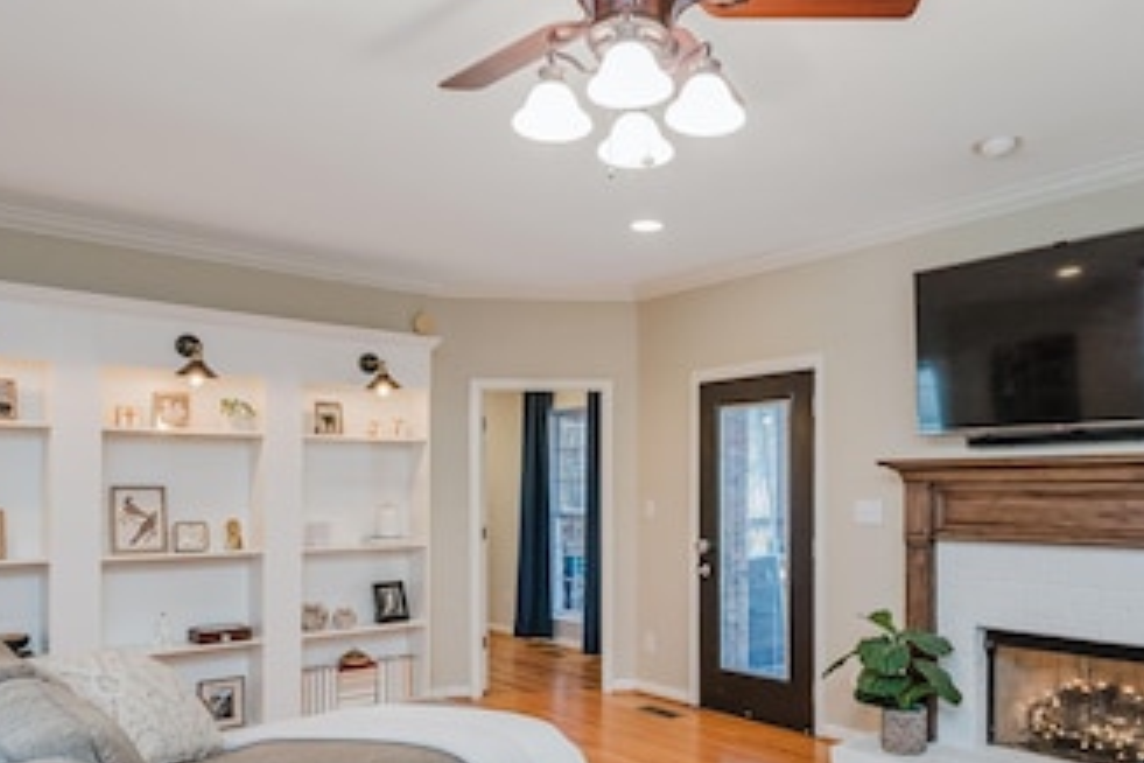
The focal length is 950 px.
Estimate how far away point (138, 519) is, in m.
4.75
